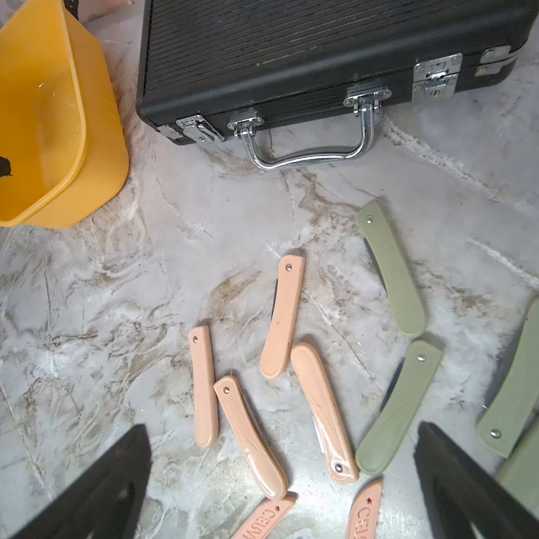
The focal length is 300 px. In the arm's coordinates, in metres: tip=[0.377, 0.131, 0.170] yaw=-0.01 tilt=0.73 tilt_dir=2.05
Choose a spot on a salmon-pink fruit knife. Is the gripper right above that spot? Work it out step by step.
Salmon-pink fruit knife: pixel (307, 364)
Going straight down, the gripper lands at: (362, 371)
Offset right in the picture ≈ -0.041 m
Offset up in the picture ≈ 0.004 m
Picture right, in the arm's axes = (cos(yaw), sin(yaw)) = (cos(-0.01), sin(-0.01)) = (1.000, -0.010)
Picture up, in the arm's axes = (-sin(yaw), cos(yaw)) = (0.010, 1.000)
Move = offset right × picture right + offset up × picture up = -0.041 × (1.000, -0.010) + 0.004 × (0.010, 1.000) = (-0.041, 0.004) m
Goal = tip + move = (0.377, 0.131) + (-0.041, 0.004) = (0.336, 0.135) m
Length of the move = √((-0.041)² + 0.004²) = 0.041 m
Lined up (within 0.02 m)? 0.041 ≥ 0.02, so no
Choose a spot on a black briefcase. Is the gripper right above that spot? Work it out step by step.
Black briefcase: pixel (244, 66)
Going straight down, the gripper lands at: (362, 371)
Offset right in the picture ≈ -0.070 m
Offset up in the picture ≈ 0.212 m
Picture right, in the arm's axes = (cos(yaw), sin(yaw)) = (cos(-0.01), sin(-0.01)) = (1.000, -0.010)
Picture up, in the arm's axes = (-sin(yaw), cos(yaw)) = (0.010, 1.000)
Move = offset right × picture right + offset up × picture up = -0.070 × (1.000, -0.010) + 0.212 × (0.010, 1.000) = (-0.068, 0.213) m
Goal = tip + move = (0.377, 0.131) + (-0.068, 0.213) = (0.309, 0.344) m
Length of the move = √((-0.068)² + 0.213²) = 0.224 m
Lined up (within 0.02 m)? 0.224 ≥ 0.02, so no
